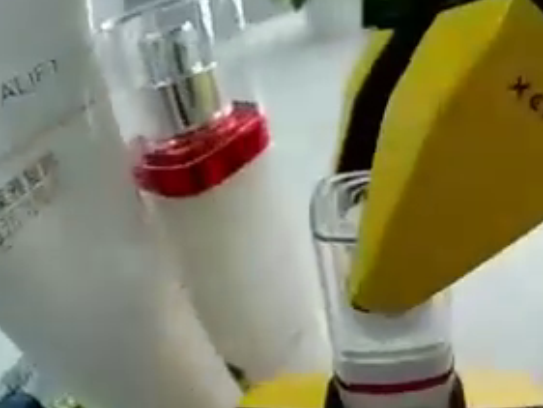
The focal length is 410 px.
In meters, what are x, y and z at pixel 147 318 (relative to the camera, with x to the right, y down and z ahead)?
(-0.031, 0.027, 0.095)

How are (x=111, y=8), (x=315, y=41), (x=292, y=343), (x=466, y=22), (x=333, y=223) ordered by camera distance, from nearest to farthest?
(x=466, y=22)
(x=333, y=223)
(x=292, y=343)
(x=315, y=41)
(x=111, y=8)

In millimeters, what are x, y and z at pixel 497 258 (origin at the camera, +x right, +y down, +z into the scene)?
(130, 33, 211)

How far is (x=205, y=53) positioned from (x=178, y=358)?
0.261ft

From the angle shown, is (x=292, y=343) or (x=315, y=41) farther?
(x=315, y=41)

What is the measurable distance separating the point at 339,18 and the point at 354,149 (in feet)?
2.834

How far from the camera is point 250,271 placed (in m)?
0.119

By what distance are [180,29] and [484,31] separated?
0.079 m

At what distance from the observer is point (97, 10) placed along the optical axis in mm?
2335

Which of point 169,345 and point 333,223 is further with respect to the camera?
point 169,345

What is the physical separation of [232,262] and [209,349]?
29 millimetres

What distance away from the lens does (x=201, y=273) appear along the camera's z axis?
0.113 m

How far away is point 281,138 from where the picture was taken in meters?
0.430

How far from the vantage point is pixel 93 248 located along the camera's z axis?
0.275 ft

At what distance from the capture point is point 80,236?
81 mm

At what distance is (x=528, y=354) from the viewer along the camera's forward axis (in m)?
0.154

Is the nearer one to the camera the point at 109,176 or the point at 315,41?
the point at 109,176

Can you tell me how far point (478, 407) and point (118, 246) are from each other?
89mm

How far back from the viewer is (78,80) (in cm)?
7.9

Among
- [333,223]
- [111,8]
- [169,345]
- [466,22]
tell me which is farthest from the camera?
[111,8]

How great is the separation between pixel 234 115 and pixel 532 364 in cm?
16.5

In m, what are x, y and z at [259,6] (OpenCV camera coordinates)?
(-0.132, -1.268, 2.463)

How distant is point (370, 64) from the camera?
0.084 meters
